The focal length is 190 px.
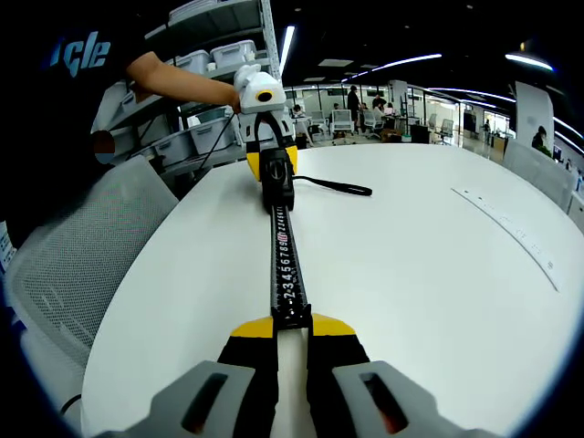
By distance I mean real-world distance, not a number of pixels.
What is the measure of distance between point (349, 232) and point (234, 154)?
3.397 feet

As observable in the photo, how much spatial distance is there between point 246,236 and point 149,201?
27.9 centimetres

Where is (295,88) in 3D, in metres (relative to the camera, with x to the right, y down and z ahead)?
(0.000, -4.355, 4.982)

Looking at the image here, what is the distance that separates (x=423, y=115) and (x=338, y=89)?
9.324 ft

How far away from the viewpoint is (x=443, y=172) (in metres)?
0.359

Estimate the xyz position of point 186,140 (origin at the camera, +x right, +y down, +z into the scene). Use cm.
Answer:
(-84.2, -66.3, 121.7)

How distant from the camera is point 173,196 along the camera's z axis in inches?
15.92

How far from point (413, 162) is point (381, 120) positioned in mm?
4819

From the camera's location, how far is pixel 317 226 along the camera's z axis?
0.235 meters

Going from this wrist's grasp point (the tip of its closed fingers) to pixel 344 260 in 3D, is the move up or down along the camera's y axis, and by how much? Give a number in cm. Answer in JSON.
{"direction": "up", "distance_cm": 2.9}

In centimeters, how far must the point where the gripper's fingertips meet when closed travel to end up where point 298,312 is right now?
1.2

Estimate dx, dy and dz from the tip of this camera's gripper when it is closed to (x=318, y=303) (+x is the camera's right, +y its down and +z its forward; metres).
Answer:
(0.015, 0.000, 0.020)

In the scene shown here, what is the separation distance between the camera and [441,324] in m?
0.102

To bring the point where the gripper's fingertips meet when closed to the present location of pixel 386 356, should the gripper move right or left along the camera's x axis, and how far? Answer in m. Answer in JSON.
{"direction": "right", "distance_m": 0.057}

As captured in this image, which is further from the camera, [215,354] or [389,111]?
[389,111]

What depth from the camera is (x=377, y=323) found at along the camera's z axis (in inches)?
4.73

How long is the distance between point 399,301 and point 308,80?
261.55 inches

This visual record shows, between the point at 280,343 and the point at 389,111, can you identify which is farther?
the point at 389,111

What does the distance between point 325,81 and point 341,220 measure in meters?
6.625

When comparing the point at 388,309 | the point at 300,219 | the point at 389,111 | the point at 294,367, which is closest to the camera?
the point at 294,367

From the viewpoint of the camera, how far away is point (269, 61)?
2.487 feet

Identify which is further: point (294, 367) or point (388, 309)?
point (388, 309)

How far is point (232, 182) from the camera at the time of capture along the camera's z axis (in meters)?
0.443

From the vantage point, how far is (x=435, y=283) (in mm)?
135

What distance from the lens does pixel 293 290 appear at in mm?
133

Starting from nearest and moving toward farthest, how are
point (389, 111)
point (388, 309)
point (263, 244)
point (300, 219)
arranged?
point (388, 309), point (263, 244), point (300, 219), point (389, 111)

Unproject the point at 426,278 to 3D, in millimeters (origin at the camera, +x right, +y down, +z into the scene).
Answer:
(120, 48, 142)
